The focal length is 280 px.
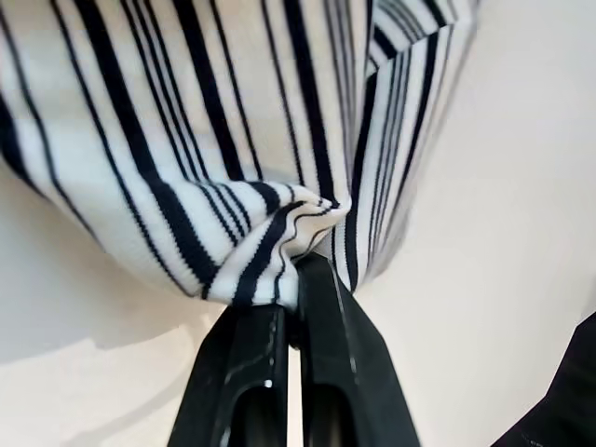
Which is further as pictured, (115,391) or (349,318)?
(115,391)

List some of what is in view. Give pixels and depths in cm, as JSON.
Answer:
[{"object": "fabric", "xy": [269, 186], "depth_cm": 7.5}]

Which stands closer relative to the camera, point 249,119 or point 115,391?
point 249,119

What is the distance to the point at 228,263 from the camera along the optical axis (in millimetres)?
66

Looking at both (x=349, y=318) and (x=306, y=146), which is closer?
(x=349, y=318)

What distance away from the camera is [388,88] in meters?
0.110

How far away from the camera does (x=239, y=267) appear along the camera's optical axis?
6.5cm

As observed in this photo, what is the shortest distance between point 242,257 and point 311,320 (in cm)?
2.1

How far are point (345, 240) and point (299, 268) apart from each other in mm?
40

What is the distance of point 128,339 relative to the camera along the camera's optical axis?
10.5 centimetres

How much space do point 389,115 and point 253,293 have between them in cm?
9.0

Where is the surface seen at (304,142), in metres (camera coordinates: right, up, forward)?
(0.002, 0.029, 0.085)

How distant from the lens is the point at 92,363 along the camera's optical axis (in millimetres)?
101

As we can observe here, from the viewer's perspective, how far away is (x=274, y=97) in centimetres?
7.9

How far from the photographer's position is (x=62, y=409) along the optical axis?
101mm

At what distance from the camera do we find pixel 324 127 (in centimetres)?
8.6

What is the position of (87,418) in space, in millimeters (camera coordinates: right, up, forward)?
(-79, -67, 106)

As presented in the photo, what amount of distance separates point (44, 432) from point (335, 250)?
4.87 inches
